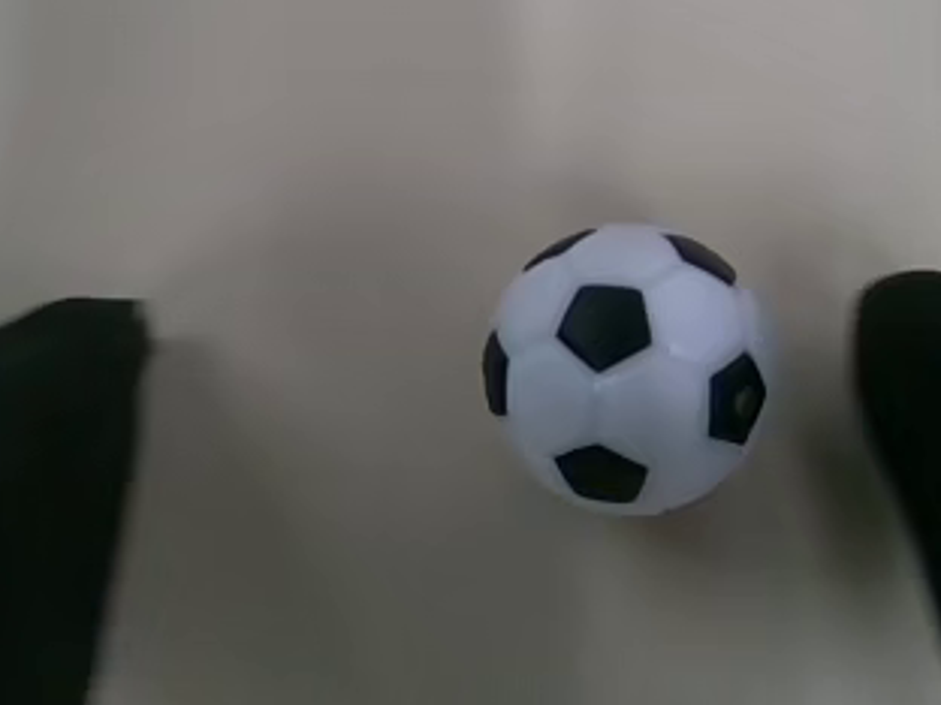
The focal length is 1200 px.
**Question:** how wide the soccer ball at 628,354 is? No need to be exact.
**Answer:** 2 cm.

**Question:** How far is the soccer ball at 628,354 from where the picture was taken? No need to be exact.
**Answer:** 9 cm.

